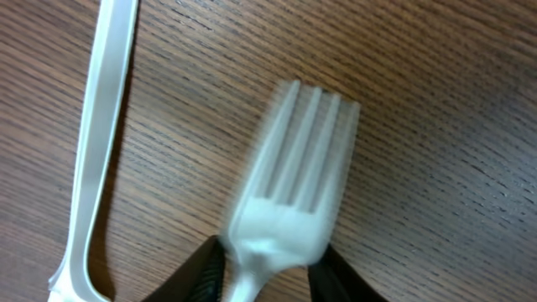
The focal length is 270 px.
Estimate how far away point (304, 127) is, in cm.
8.1
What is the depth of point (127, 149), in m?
0.092
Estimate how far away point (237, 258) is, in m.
0.100
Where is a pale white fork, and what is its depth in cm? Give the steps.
Pixel: (284, 213)
Opposite edges: (244, 183), (335, 218)
Size in the image = √((335 - 244)² + (218 - 183)²) = 97 px
Real size ≈ 3.3 cm
Distance = focal length × real size / size in the image = 270 × 3.3 / 97 = 9.2 cm
